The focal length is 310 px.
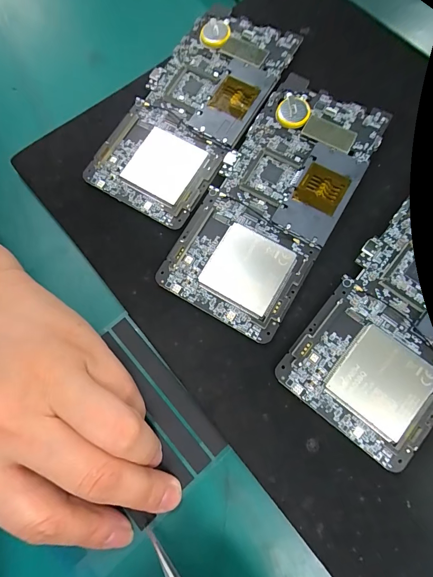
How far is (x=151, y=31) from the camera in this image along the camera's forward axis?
40.8 centimetres

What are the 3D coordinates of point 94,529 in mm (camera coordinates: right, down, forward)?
(-54, 106, 138)

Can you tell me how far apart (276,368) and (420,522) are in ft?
0.302

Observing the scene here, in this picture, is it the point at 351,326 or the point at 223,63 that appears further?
the point at 223,63

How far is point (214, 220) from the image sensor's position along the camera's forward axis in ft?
0.595

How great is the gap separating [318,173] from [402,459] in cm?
15.1

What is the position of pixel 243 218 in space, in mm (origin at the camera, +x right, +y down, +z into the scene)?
(15, -40, 178)

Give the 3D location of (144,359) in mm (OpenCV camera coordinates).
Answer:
(-41, 41, 179)

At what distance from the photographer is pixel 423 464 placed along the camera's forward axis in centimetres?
14.8

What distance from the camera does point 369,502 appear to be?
0.148 meters

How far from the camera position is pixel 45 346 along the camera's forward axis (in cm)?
13.2

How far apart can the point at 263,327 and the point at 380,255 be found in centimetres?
7.3

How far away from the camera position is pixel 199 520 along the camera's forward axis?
0.520ft

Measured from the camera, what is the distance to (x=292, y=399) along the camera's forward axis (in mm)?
161

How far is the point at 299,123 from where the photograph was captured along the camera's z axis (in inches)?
7.28

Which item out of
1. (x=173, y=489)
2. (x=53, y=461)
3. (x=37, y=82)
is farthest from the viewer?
(x=37, y=82)

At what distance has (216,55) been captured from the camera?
0.662ft

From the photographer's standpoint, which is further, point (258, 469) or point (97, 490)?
point (258, 469)

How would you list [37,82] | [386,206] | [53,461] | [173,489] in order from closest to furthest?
[53,461], [173,489], [386,206], [37,82]

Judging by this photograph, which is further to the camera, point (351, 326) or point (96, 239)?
point (96, 239)

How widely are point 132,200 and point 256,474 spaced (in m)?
0.164

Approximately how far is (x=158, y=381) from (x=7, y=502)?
0.079 meters

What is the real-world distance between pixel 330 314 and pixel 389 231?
0.055 metres
